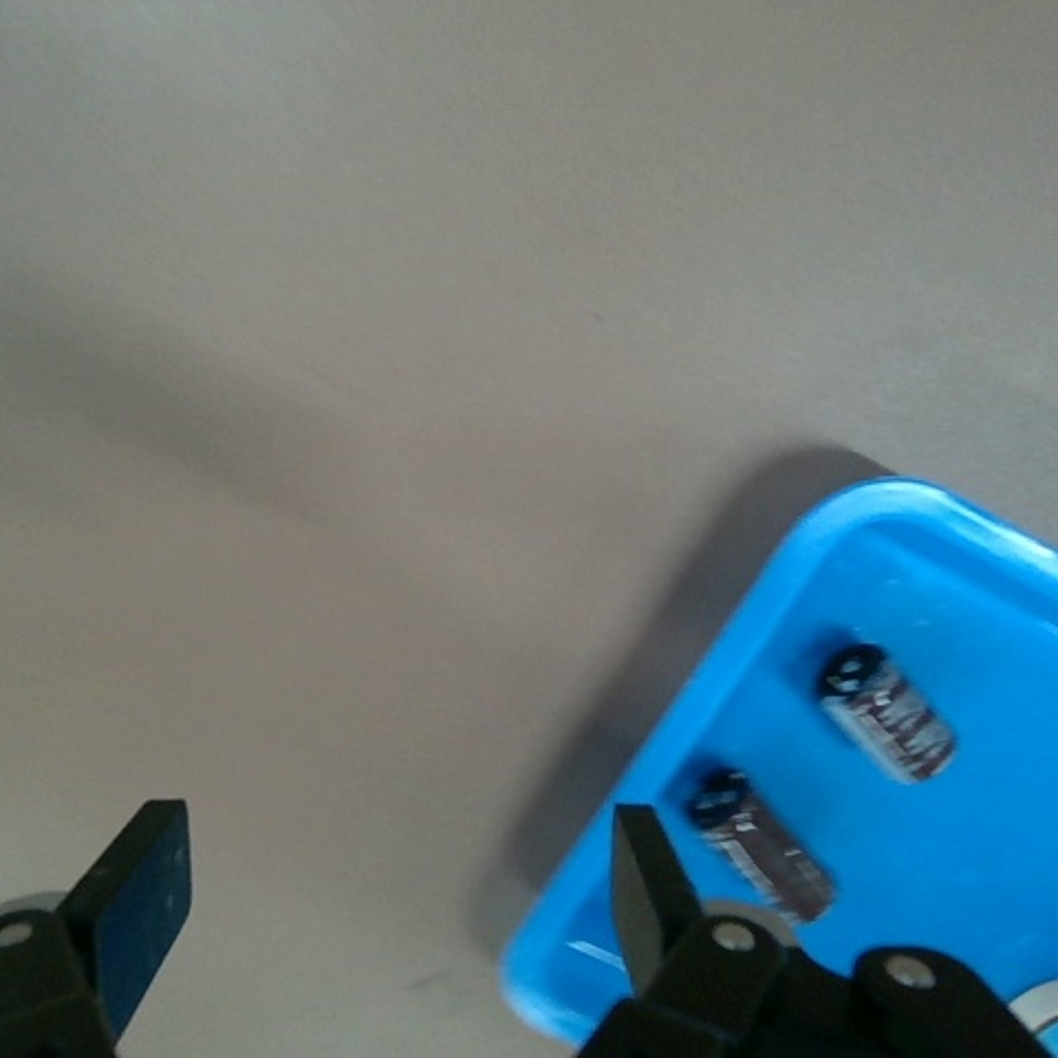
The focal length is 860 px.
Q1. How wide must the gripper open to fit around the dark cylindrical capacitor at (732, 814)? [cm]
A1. approx. 2.3 cm

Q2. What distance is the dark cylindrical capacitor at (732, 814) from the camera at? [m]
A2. approx. 0.320 m

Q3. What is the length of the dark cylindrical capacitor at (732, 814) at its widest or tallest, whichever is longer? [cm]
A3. approx. 6.8 cm

